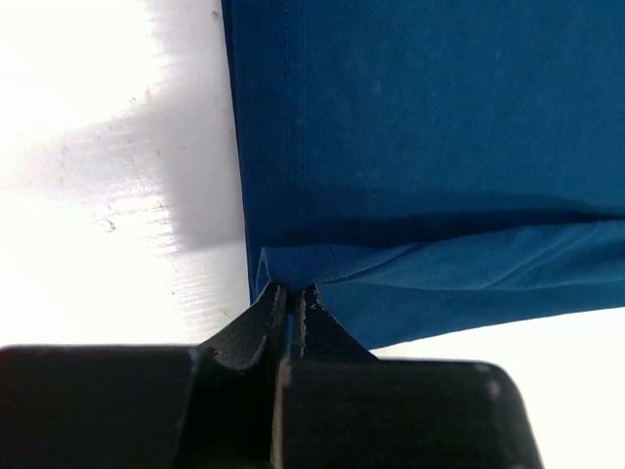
Find the depth of the spot at (444, 92). Give it in cm. Reply in plain English.
Measured from the camera, the spot at (444, 92) is 16.2 cm away.
How far is the spot at (421, 221) from where the picture was taken, in cm? Reply in plain English.
Relative to the camera, the spot at (421, 221) sits at a depth of 18.7 cm.
Depth reading at the spot at (344, 132), in cm? Reply in plain English.
The z-distance from the camera to the spot at (344, 132) is 15.9 cm.
What is the distance between the camera and the spot at (517, 298), in cm? Reply in plain English.
The distance from the camera to the spot at (517, 298) is 22.0 cm.
Estimate depth: the spot at (175, 81). Give it in cm. Reply in plain English.
The z-distance from the camera to the spot at (175, 81) is 13.4 cm.
For the spot at (308, 294) and the spot at (380, 82), whose distance to the camera is larger? Reply in plain English.
Comparing the spot at (308, 294) with the spot at (380, 82), the object at greater depth is the spot at (380, 82).
